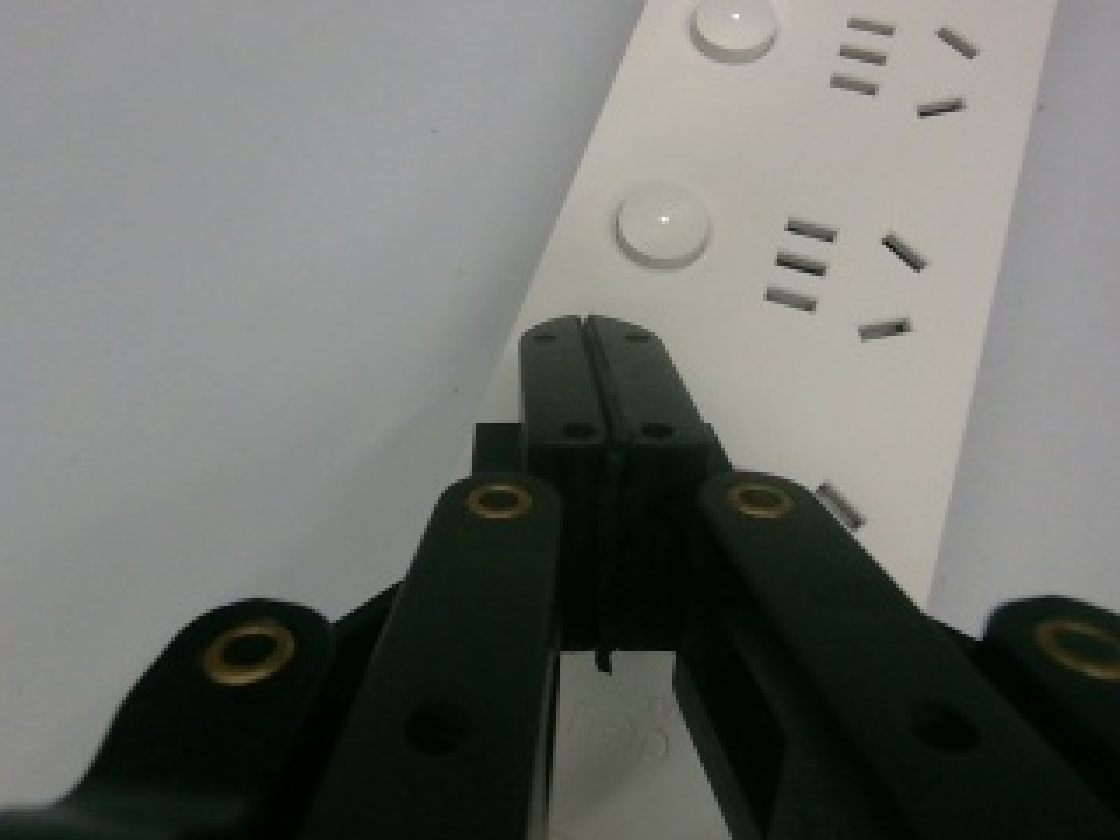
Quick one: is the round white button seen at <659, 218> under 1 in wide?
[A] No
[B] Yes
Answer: [B]
